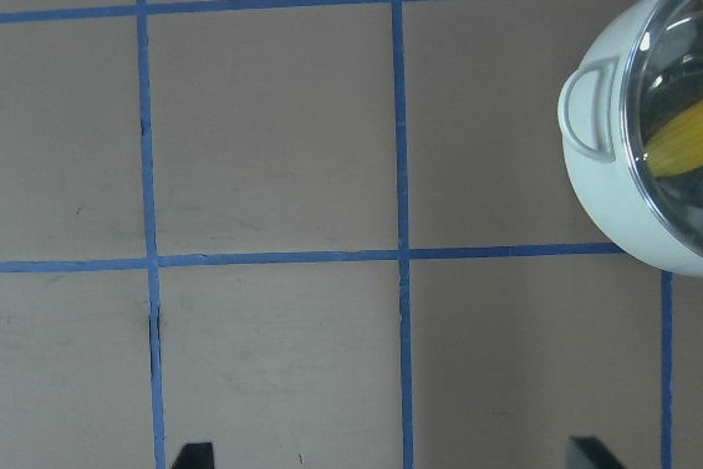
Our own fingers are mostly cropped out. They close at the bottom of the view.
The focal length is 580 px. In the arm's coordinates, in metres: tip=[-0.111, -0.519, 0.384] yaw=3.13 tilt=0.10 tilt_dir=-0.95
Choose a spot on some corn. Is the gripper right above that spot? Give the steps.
Corn: at (701, 136)
Spot straight below the gripper: (377, 296)
Gap right in the image ≈ 0.247 m
Gap up in the image ≈ 0.133 m
Image right, in the arm's axes = (cos(yaw), sin(yaw)) = (cos(3.13), sin(3.13)) = (-1.000, 0.012)
Image up, in the arm's axes = (-sin(yaw), cos(yaw)) = (-0.012, -1.000)
Move = gap right × image right + gap up × image up = 0.247 × (-1.000, 0.012) + 0.133 × (-0.012, -1.000) = (-0.249, -0.130) m
New position = tip + move = (-0.111, -0.519) + (-0.249, -0.130) = (-0.360, -0.649) m
Distance to move = √((-0.249)² + (-0.130)²) = 0.281 m
Lined up (within 0.02 m)? 0.281 ≥ 0.02, so no
